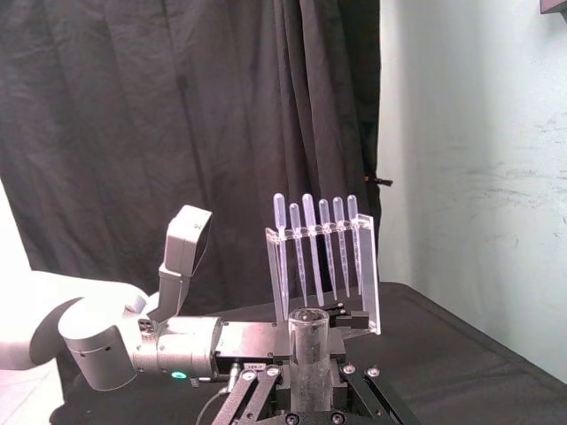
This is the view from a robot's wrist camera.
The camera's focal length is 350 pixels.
Out of the spot at pixel (237, 152) and the spot at pixel (553, 267), which is closer in? spot at pixel (553, 267)
What's the camera's distance to the spot at pixel (446, 257) in centimeters? Digits only. 101.3
Can you tell how far the spot at pixel (120, 204) is from the camera in centimeters? Digits only. 116.5
Estimate the distance between the camera and the spot at pixel (140, 367). (in centimeters) Digits only. 31.8
